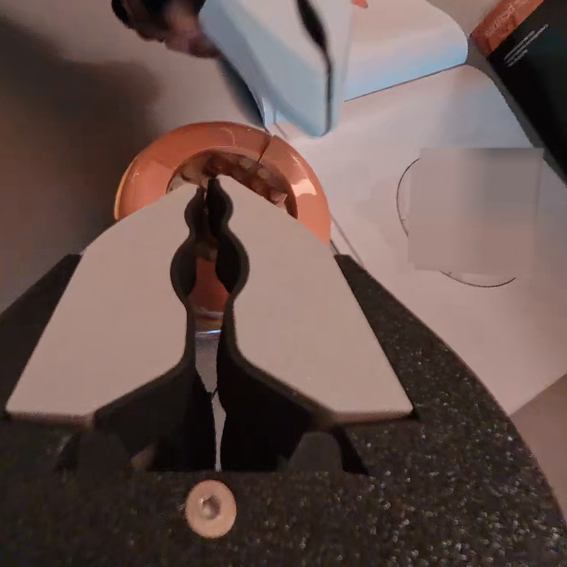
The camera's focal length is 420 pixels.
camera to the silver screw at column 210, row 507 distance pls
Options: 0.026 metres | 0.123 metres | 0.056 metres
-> 0.056 metres
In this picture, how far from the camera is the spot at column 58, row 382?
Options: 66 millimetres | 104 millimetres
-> 66 millimetres
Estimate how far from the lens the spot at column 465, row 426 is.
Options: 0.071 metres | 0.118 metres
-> 0.071 metres
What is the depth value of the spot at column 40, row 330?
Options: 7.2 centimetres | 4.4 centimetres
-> 7.2 centimetres
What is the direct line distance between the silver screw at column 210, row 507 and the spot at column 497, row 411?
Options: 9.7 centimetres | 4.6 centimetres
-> 4.6 centimetres
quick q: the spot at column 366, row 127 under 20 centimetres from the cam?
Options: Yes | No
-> No
